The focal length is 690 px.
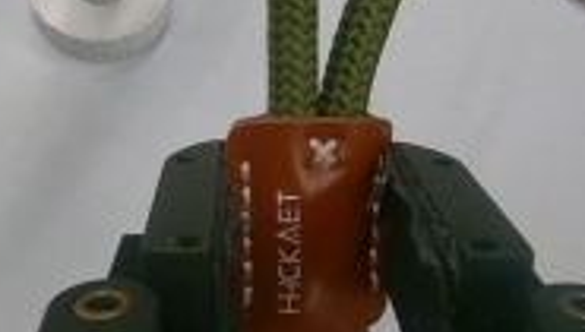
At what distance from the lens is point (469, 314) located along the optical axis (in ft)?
0.26

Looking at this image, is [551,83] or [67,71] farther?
[551,83]

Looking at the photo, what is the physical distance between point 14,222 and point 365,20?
196mm

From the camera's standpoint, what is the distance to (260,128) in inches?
4.19

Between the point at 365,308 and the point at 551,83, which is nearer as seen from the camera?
the point at 365,308

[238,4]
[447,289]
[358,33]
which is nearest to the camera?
[447,289]

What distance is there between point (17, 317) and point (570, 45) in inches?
10.74

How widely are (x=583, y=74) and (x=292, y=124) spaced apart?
0.862 feet

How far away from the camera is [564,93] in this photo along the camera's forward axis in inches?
12.72

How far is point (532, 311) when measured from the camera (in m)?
0.08

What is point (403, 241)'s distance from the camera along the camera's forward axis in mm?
99

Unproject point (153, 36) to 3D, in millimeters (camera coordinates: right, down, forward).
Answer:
(-60, -55, 295)

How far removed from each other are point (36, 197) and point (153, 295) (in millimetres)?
206

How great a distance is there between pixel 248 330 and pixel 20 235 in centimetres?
17.4

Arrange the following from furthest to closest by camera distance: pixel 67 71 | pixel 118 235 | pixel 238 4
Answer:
1. pixel 238 4
2. pixel 67 71
3. pixel 118 235

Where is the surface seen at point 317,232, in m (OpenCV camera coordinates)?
(0.004, 0.011, 0.111)

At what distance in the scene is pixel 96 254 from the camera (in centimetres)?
26.1

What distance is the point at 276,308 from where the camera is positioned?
0.11m

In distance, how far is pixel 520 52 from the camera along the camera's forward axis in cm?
32.7

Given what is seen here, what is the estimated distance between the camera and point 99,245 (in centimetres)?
26.3

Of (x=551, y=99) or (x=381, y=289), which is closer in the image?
(x=381, y=289)

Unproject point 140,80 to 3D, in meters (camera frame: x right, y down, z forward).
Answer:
(-0.064, -0.036, 0.290)

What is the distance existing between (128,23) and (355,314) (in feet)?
0.67
